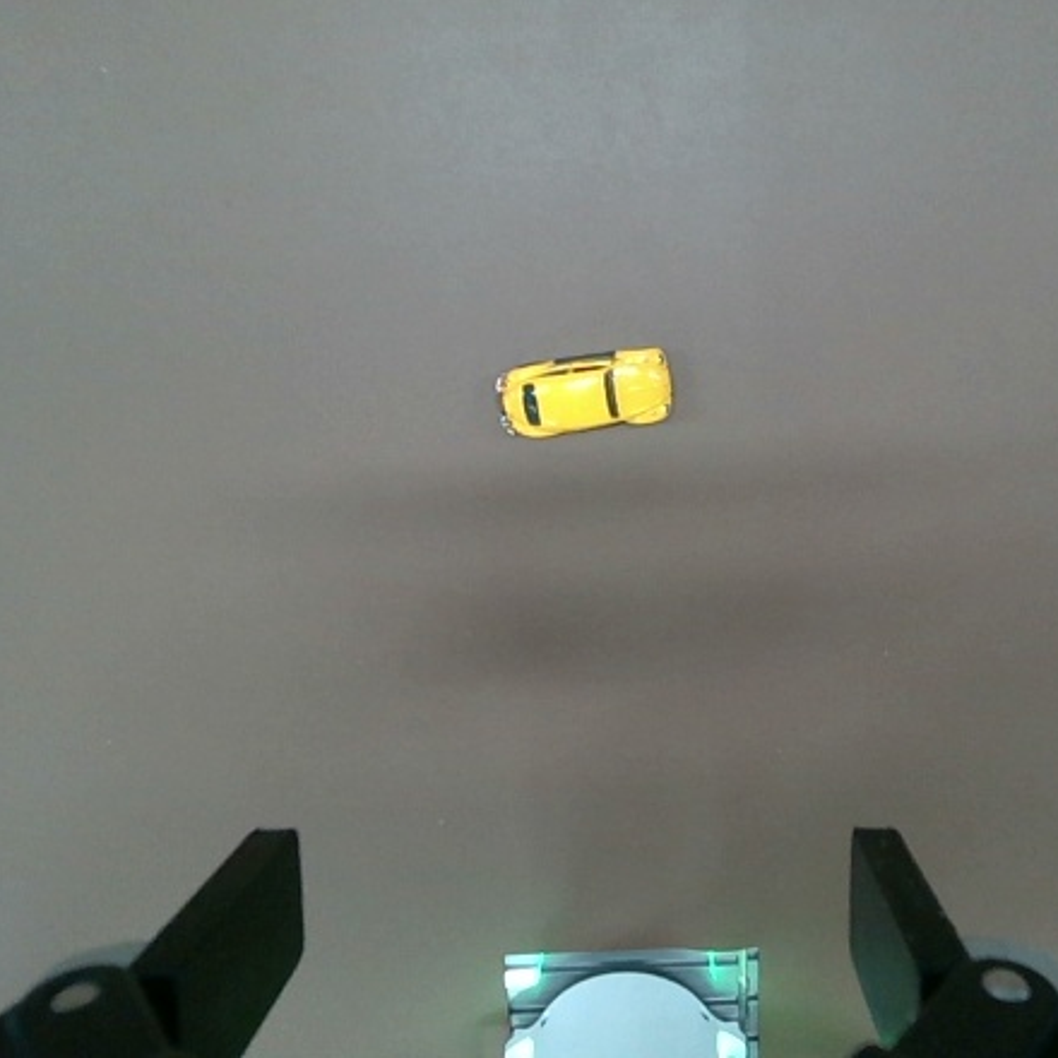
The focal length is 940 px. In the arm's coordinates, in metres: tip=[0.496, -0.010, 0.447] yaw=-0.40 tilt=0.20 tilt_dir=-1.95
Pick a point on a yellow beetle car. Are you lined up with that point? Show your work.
Yellow beetle car: at (568, 395)
Where the gripper would land: (617, 396)
Error right in the picture ≈ -0.029 m
Error up in the picture ≈ 0.002 m
Picture right, in the arm's axes = (cos(yaw), sin(yaw)) = (cos(-0.40), sin(-0.40)) = (0.921, -0.389)
Picture up, in the arm's axes = (-sin(yaw), cos(yaw)) = (0.389, 0.921)
Move = error right · picture right + error up · picture up = -0.029 · (0.921, -0.389) + 0.002 · (0.389, 0.921) = (-0.026, 0.013) m
Goal = tip + move = (0.496, -0.010) + (-0.026, 0.013) = (0.470, 0.003) m
Distance to move = √((-0.026)² + 0.013²) = 0.029 m
Lined up (within 0.02 m)? 0.029 ≥ 0.02, so no
